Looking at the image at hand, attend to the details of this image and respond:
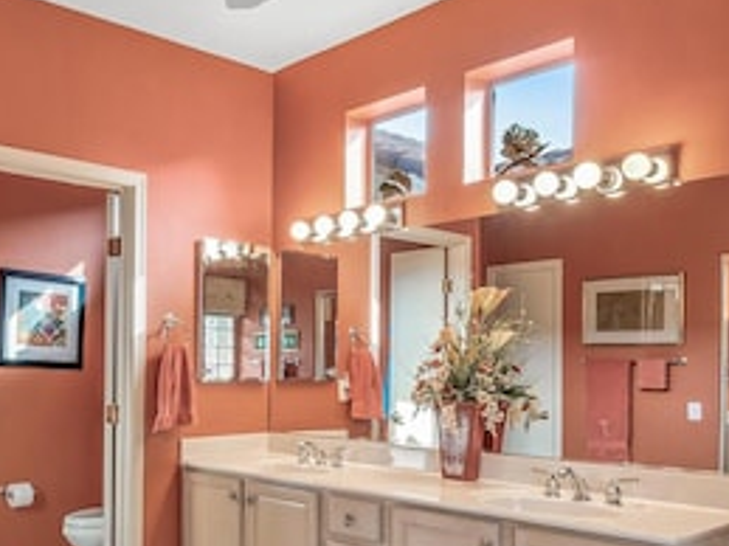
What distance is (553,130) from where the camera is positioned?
336 cm

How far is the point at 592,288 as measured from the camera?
3115mm

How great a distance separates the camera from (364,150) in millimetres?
4010

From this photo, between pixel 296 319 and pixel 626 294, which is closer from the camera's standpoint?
pixel 626 294

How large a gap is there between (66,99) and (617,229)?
2.22 meters

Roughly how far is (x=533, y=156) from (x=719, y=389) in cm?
111

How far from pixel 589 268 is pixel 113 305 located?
1.99m

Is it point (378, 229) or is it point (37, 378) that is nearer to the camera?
point (378, 229)

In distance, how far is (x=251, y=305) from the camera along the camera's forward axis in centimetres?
400

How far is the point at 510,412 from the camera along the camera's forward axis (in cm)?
319

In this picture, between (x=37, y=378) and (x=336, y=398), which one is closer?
(x=336, y=398)

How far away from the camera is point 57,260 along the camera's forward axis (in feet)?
15.1

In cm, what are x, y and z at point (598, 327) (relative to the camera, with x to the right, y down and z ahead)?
(79, 21, 307)

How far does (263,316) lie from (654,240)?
180cm

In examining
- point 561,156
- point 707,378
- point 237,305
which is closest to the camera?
point 707,378

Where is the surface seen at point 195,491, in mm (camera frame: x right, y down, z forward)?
(-770, 992, 3577)

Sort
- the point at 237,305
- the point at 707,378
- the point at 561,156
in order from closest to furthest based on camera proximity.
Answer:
1. the point at 707,378
2. the point at 561,156
3. the point at 237,305

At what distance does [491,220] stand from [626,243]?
53 centimetres

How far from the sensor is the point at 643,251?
303 cm

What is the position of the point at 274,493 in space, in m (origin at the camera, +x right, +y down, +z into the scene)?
(-0.37, 0.90, 3.24)

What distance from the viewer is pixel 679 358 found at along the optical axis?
2877 mm

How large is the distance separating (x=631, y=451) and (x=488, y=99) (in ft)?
4.97

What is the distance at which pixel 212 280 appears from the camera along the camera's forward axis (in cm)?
387
